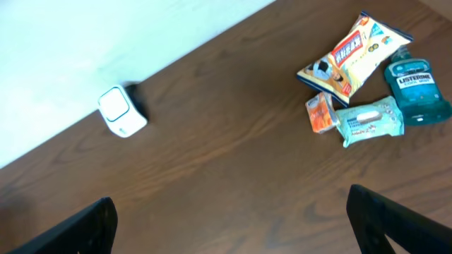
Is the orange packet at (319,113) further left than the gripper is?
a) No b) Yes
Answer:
a)
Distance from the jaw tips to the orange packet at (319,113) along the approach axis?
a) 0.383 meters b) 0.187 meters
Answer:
a)
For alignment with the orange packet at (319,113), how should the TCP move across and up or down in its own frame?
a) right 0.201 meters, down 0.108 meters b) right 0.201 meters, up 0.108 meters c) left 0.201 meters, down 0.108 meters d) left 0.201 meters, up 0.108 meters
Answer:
a)
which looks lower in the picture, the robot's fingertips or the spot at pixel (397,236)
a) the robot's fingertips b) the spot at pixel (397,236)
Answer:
b)
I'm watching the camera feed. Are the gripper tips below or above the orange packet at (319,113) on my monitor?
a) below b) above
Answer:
a)
